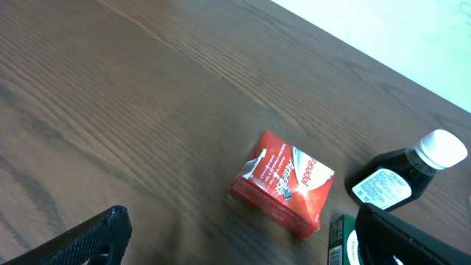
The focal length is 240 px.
To be aimed dead at the green box located at (x=344, y=251), I should move in my camera view down.
Aligning the TCP with the green box located at (x=344, y=251) requires a shift to the right.
The lateral move that lines the hand up with the white cap is 169 mm to the right.
Only counting the approach direction, the red box located at (x=283, y=181) is forward of the fingertip plane by 107 mm.
The sideways correction needed to align the end effector with the bottle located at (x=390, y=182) is 151 mm to the right.
